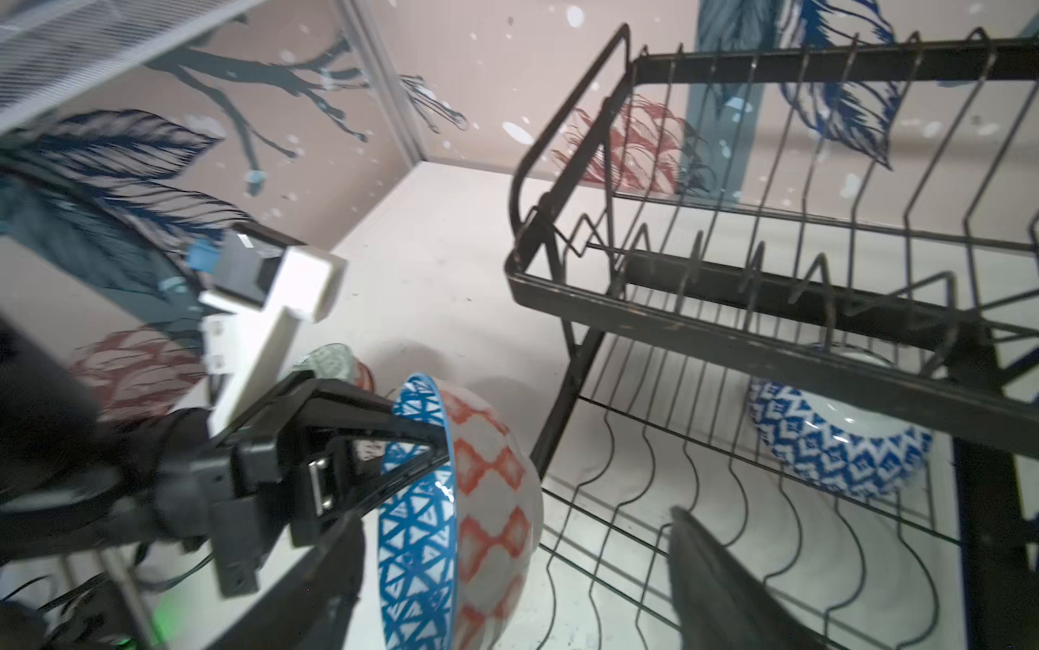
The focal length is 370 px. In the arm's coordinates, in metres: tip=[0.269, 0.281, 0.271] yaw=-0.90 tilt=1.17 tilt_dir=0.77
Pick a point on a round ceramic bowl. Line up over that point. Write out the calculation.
Round ceramic bowl: pixel (488, 495)
Where the gripper would land: (588, 608)
Gap right in the picture ~ -0.016 m
Gap up in the picture ~ 0.015 m
Picture right, in the arm's axes = (cos(yaw), sin(yaw)) = (cos(-0.90), sin(-0.90)) = (0.622, -0.783)
Picture up, in the arm's axes = (-sin(yaw), cos(yaw)) = (0.783, 0.622)
Move = gap right * picture right + gap up * picture up = -0.016 * (0.622, -0.783) + 0.015 * (0.783, 0.622) = (0.002, 0.022) m
Target = tip + move = (0.269, 0.281) + (0.002, 0.022) = (0.271, 0.303) m
Length of the move = sqrt(0.002**2 + 0.022**2) = 0.022 m
Lined up before moving (within 0.02 m)? 0.022 >= 0.02, so no
